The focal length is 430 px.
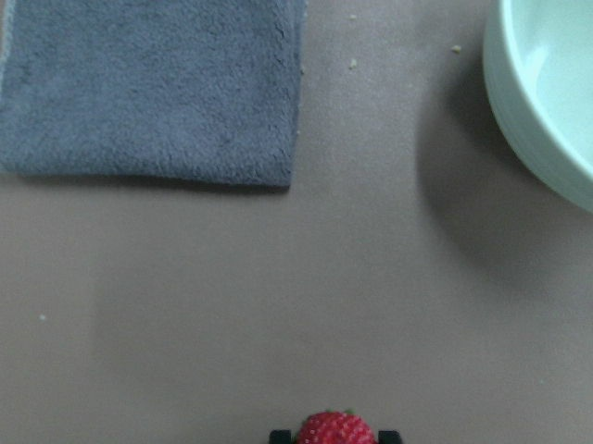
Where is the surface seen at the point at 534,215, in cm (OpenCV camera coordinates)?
(9.9, -0.2, 17.9)

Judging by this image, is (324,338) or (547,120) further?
(324,338)

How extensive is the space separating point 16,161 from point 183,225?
68mm

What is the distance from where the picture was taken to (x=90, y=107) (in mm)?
170

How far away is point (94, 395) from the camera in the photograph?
16.6 cm

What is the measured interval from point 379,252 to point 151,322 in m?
0.096

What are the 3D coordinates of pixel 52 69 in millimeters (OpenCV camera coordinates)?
(-99, -61, 173)

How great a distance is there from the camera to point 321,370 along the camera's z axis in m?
0.169

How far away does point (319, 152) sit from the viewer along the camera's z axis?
18.2 cm

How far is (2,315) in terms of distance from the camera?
17.0 cm

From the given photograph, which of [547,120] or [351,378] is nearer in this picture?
[547,120]

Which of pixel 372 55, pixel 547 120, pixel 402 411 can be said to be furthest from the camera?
pixel 372 55

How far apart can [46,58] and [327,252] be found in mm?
139

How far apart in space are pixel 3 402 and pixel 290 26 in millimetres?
188

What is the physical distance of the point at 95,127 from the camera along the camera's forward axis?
6.62 inches

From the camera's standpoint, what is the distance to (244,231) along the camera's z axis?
176mm

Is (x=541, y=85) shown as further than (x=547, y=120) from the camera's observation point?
Yes

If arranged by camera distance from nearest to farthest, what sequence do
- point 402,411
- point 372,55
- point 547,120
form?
point 547,120
point 402,411
point 372,55

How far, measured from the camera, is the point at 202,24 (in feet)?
0.586

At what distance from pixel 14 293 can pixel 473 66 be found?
0.703ft

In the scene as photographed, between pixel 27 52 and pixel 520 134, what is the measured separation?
0.190 meters

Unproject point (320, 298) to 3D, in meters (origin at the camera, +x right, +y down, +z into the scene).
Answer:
(0.009, 0.031, 0.173)

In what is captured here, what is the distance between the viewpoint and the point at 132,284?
0.172 meters
